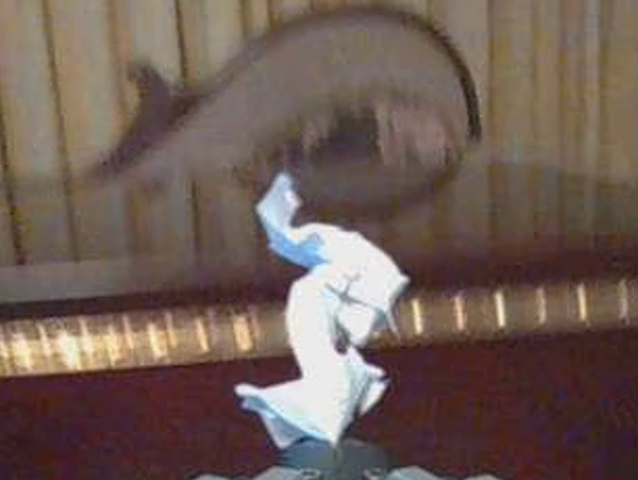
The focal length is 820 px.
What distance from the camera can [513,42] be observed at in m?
2.567

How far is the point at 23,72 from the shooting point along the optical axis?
7.898 ft

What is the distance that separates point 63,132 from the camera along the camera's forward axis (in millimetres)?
2457

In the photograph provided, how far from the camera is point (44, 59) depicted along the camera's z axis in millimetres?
2408

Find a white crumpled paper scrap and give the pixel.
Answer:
(322, 324)

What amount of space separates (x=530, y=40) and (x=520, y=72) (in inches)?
3.87

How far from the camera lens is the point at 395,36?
197.4 centimetres

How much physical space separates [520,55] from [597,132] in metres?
0.349

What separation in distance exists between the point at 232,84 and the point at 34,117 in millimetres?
802

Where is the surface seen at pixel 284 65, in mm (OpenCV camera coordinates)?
(-83, -411, 1943)

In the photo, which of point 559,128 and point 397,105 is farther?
point 559,128

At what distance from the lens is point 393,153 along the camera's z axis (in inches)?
68.16

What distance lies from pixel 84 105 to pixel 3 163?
302 millimetres

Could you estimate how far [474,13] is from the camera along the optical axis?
2532 mm

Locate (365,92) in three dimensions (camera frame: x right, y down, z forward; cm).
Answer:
(9.9, -31.3, 176.0)

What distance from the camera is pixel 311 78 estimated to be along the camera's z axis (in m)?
1.927
